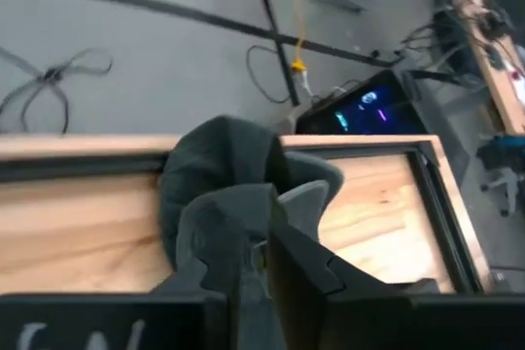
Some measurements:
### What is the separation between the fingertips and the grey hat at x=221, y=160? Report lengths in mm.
approximately 202 mm

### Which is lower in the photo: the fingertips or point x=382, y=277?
point x=382, y=277

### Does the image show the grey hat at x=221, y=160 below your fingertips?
no

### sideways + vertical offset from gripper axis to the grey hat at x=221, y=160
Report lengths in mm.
left 18 mm, down 34 mm

